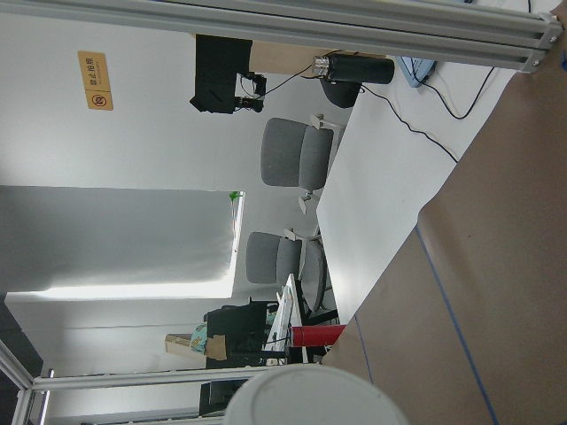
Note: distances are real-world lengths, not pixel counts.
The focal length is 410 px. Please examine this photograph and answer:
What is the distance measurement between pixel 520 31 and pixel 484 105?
313 mm

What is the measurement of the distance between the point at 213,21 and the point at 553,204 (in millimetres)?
459

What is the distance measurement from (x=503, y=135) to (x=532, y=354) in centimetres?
30.3

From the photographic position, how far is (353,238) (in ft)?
4.622

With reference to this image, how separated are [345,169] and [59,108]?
2103mm

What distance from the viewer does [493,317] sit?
607 millimetres

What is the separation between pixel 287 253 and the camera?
10.216ft

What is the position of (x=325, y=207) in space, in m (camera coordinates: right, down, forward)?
(0.172, -0.015, 1.720)

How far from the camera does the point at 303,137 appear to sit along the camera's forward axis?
2.510 metres

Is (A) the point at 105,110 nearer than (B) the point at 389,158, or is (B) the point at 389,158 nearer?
(B) the point at 389,158

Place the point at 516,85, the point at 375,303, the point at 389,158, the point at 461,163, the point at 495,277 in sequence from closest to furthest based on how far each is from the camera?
the point at 516,85, the point at 495,277, the point at 461,163, the point at 375,303, the point at 389,158

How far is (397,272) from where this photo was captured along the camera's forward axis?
2.942ft

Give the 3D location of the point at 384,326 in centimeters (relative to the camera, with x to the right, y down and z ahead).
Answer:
(23.3, 26.7, 95.1)

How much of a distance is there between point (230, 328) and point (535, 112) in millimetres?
1883

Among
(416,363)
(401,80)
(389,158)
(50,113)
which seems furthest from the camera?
(50,113)

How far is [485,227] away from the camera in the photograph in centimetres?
62.8

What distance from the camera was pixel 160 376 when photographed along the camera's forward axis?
128.2cm

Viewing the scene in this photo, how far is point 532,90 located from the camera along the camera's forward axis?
0.539 m

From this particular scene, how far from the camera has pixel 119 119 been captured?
9.121 ft

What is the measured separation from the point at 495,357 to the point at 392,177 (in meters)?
0.627

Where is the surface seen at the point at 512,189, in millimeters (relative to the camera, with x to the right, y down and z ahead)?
(319, -31, 573)

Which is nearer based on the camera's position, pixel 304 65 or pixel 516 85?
pixel 516 85
